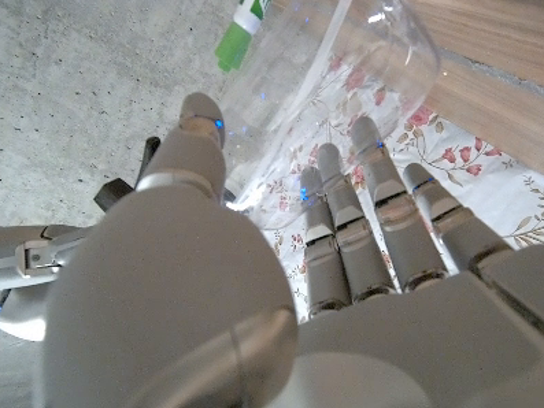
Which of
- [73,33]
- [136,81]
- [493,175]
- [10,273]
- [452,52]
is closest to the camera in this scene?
[10,273]

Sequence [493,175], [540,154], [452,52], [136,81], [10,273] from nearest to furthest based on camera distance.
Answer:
1. [10,273]
2. [452,52]
3. [540,154]
4. [493,175]
5. [136,81]

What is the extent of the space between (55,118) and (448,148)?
82.2cm

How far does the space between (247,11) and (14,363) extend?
1.311 meters

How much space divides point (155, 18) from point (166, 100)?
0.163 meters

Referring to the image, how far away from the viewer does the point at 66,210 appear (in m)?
0.868

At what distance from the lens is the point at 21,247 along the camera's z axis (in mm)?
261

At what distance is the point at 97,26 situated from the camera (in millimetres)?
693

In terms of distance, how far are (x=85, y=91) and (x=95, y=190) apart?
0.783 ft

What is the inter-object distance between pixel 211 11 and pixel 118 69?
0.239 metres

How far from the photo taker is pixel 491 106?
311mm

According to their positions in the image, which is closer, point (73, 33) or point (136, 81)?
point (73, 33)

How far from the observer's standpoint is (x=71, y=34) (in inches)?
27.00

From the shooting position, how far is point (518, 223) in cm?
41.1

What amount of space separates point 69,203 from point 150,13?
478 millimetres

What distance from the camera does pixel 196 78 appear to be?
0.814 meters

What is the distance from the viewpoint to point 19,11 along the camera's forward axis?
0.644 metres

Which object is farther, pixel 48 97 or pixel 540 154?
pixel 48 97

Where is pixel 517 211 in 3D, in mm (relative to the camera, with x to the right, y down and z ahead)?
(372, 10, 416)

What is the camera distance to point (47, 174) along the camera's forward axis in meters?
0.806

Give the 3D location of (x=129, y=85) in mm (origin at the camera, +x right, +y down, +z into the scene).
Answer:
(-318, -247, 769)

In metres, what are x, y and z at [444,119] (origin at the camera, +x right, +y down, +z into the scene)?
(0.323, -0.144, 0.538)
